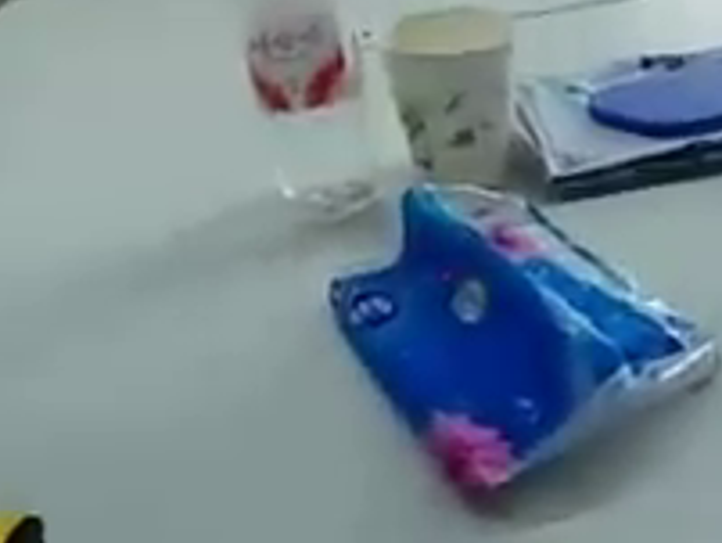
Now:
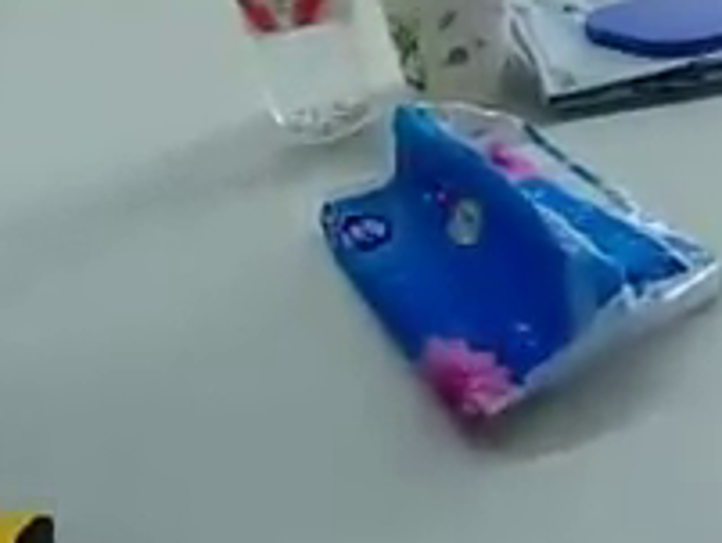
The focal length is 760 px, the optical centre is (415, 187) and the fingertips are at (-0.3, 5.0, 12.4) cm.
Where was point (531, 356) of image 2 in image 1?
[533, 431]
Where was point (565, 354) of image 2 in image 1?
[566, 429]
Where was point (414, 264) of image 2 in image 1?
[420, 340]
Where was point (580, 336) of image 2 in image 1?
[579, 412]
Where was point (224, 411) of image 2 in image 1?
[233, 477]
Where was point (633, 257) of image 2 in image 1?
[631, 336]
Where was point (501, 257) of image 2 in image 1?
[503, 335]
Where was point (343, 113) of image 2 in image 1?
[352, 191]
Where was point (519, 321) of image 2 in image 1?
[521, 398]
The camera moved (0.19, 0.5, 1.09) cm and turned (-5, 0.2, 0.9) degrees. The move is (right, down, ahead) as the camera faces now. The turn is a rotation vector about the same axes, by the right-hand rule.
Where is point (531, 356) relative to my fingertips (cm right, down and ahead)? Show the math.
In image 1: (533, 431)
Lens distortion: small
Corrected for the turn = (533, 431) rotated by (5, -0.2, -0.9) degrees = (531, 358)
Parallax in y = 358 - 356 = 2 px, too small to triangulate
Depth by eye ~ 23.1 cm
Right of the camera ~ 3.6 cm
Down from the camera ~ 5.3 cm
Offset = (right, down, depth) - fingertips = (3.6, 5.3, 23.1) - (-0.3, 5.0, 12.4) = (3.9, 0.3, 10.7) cm
Between the fingers? no
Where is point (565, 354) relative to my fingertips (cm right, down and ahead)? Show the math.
In image 1: (566, 429)
Lens distortion: small
Corrected for the turn = (566, 429) rotated by (5, -0.2, -0.9) degrees = (563, 355)
Parallax in x = 563 - 565 = -2 px, too small to triangulate
Depth by eye ~ 22.4 cm
Right of the camera ~ 4.6 cm
Down from the camera ~ 5.1 cm
Offset = (right, down, depth) - fingertips = (4.6, 5.1, 22.4) - (-0.3, 5.0, 12.4) = (4.9, 0.1, 10.0) cm
Between the fingers? no
